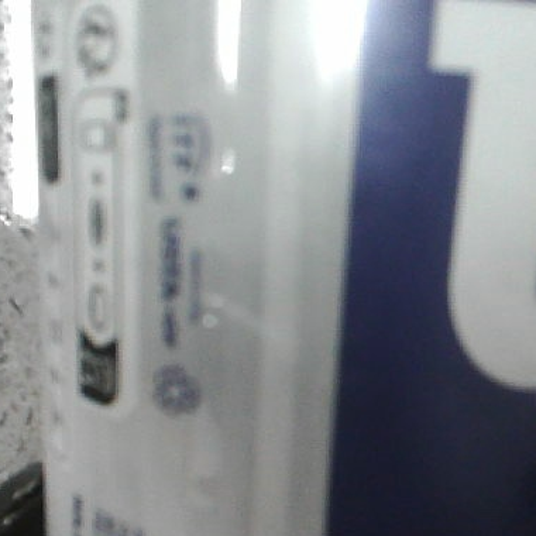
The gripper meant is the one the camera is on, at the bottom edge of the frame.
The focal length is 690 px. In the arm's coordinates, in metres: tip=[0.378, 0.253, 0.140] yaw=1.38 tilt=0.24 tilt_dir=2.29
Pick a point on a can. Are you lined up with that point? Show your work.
Can: pixel (347, 232)
Spot straight below the gripper: (295, 466)
Error right in the picture ≈ -0.004 m
Error up in the picture ≈ 0.049 m
Picture right, in the arm's axes = (cos(yaw), sin(yaw)) = (cos(1.38), sin(1.38)) = (0.190, 0.982)
Picture up, in the arm's axes = (-sin(yaw), cos(yaw)) = (-0.982, 0.190)
Move = error right × picture right + error up × picture up = -0.004 × (0.190, 0.982) + 0.049 × (-0.982, 0.190) = (-0.049, 0.005) m
New position = tip + move = (0.378, 0.253) + (-0.049, 0.005) = (0.329, 0.258) m
Length of the move = √((-0.049)² + 0.005²) = 0.049 m
Lined up (within 0.02 m)? 0.049 ≥ 0.02, so no
